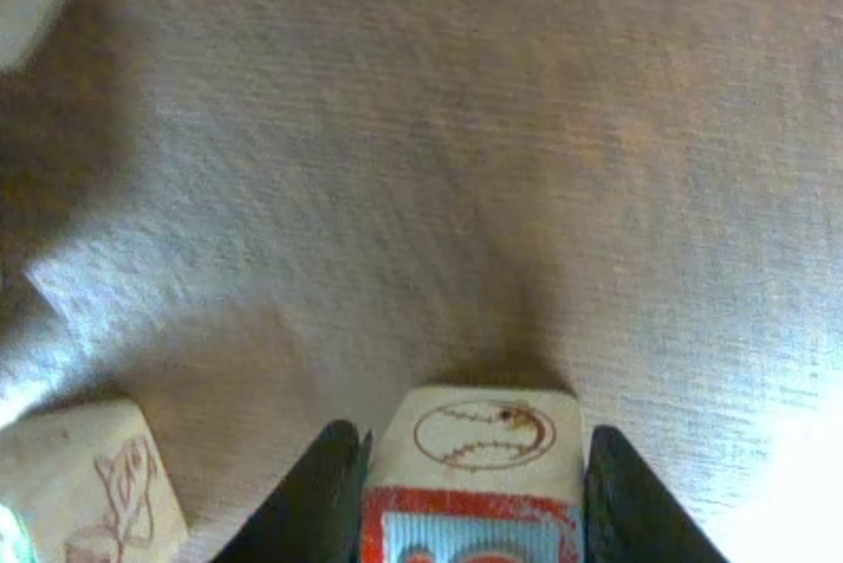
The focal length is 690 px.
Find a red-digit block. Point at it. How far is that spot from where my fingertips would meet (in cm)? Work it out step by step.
Where the fingertips would meet: pixel (470, 461), depth: about 9.5 cm
Red-digit block: pixel (470, 530), depth: about 8.0 cm
Forward = object depth - fingertip depth = 8.0 - 9.5 = -1.5 cm
Right of the fingertips: about 0.0 cm
Down from the fingertips: about 0.3 cm
Distance = sqrt(forward^2 + right^2 + down^2) = sqrt((-1.5)^2 + 0.0^2 + 0.3^2) = 1.5 cm
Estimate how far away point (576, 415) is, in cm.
10.3
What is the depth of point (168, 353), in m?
0.123
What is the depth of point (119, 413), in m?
0.124
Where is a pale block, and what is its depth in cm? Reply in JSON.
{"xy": [45, 515], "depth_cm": 10.2}
